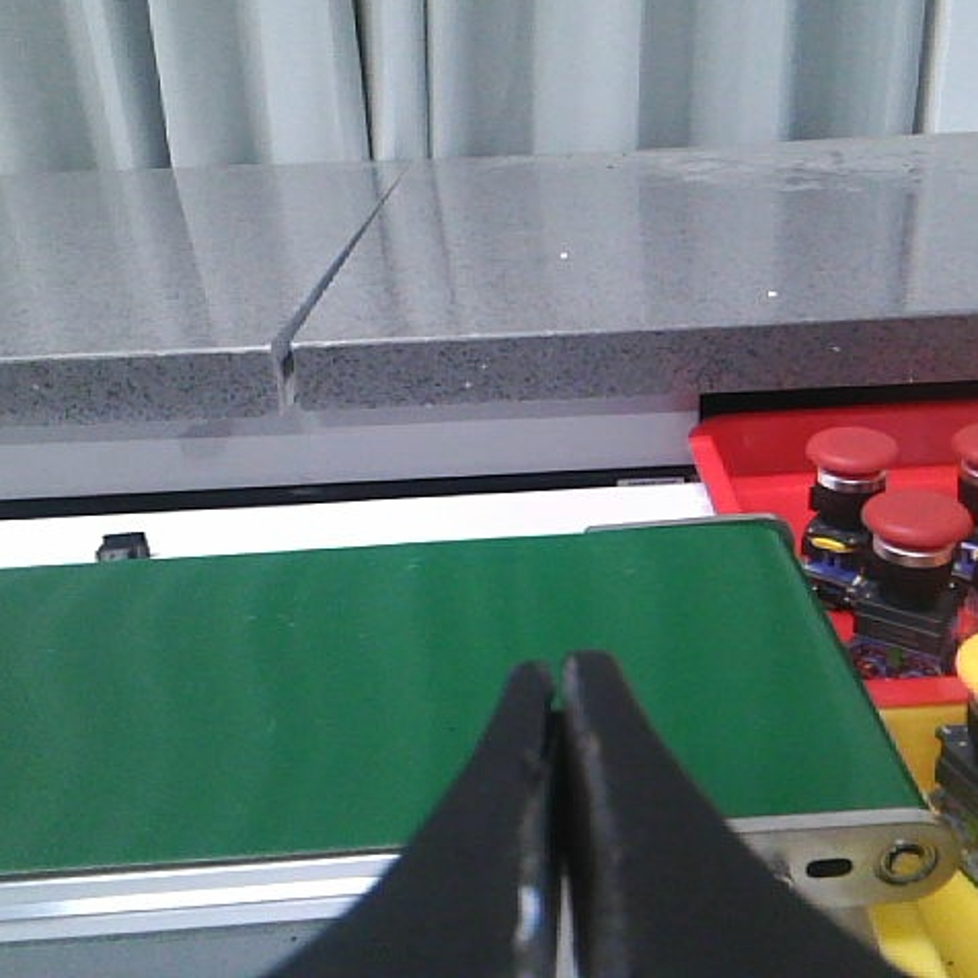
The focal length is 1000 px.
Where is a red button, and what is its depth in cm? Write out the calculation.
Pixel: (915, 520)
Edge pixels: (863, 519), (970, 519)
Span in pixels = 970 − 863 = 107 px
Physical span ≈ 3.7 cm
Depth = focal length × physical span ÷ span in pixels = 1000 × 3.7 ÷ 107 = 34.6 cm
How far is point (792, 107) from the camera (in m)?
1.080
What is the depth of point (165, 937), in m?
0.250
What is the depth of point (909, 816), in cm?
24.7
